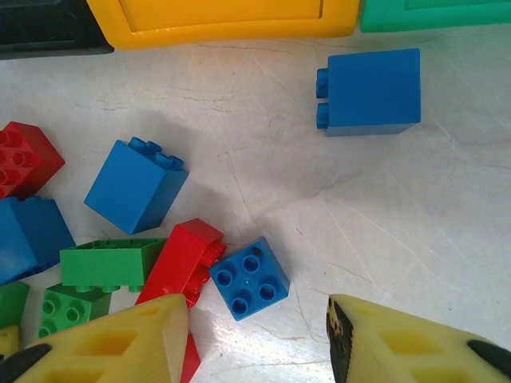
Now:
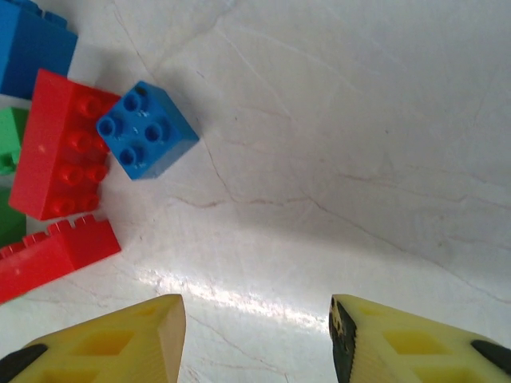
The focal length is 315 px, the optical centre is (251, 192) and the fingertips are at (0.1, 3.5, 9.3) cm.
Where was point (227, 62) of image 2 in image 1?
[324, 227]
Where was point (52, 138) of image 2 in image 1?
[176, 284]
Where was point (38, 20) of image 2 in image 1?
[172, 173]
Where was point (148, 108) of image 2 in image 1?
[261, 266]
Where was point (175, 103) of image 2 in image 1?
[274, 251]
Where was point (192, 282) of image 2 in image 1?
out of view
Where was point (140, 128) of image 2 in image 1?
[251, 281]
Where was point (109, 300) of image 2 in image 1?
out of view
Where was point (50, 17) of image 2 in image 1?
[174, 162]
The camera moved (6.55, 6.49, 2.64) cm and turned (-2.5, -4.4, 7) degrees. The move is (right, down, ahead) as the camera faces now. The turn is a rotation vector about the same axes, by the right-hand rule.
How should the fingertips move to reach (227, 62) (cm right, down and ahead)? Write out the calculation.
Same point in image 1: (324, 227)
Lens distortion: small
With the camera's turn undone = (324, 227) rotated by (2.5, 4.4, -7) degrees = (353, 203)
Disparity in y = 203 - 62 = 141 px
Pixels from centre = 203 - 192 = 11 px
Depth = (focal length × move down - pixels from centre × move ahead) / disparity = (315 × 6.49 - 11 × 2.64) / 141 = (2044.35 - 29.04) / 141 = 2015.31 / 141 = 14.3 cm
Right of the camera = (x - centre x) × depth / focal length = (227 - 251) × 14.3 / 315 = -1.1 cm
Down from the camera = (y - centre y) × depth / focal length = (62 - 192) × 14.3 / 315 = -5.9 cm
Offset = (right, down, depth) - fingertips = (-1.1, -5.9, 14.3) - (0.1, 3.5, 9.3) = (-1.2, -9.4, 5.0) cm
Between the fingers? no
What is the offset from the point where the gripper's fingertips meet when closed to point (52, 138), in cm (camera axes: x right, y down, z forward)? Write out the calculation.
Same point in image 1: (176, 284)
Lens distortion: small
With the camera's turn undone = (176, 284) rotated by (2.5, 4.4, -7) degrees = (212, 275)
Disparity in x = 212 - 52 = 160 px
Pixels from centre = 212 - 251 = -39 px
Depth = (focal length × move right - pixels from centre × move ahead) / disparity = (315 × 6.55 - (-39) × 2.64) / 160 = (2063.25 - (-102.96)) / 160 = 2166.21 / 160 = 13.5 cm
Right of the camera ≈ -8.7 cm
Down from the camera ≈ -2.4 cm
Offset = (right, down, depth) - fingertips = (-8.7, -2.4, 13.5) - (0.1, 3.5, 9.3) = (-8.8, -5.9, 4.2) cm
Between the fingers? no
